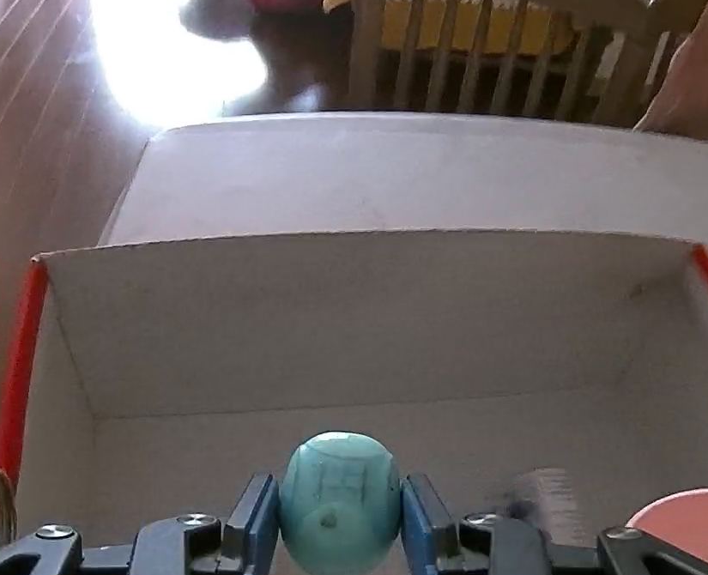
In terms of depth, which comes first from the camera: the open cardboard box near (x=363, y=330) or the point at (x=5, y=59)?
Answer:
The open cardboard box near (x=363, y=330).
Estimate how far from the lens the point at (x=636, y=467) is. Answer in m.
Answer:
Approximately 0.300 meters.
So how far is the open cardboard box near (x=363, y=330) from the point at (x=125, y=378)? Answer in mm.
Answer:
Approximately 106 millimeters.
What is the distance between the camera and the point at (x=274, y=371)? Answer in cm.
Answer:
Approximately 28.3 centimeters.
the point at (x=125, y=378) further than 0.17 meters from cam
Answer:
Yes.
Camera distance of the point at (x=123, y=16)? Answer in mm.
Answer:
Approximately 2290 millimeters.
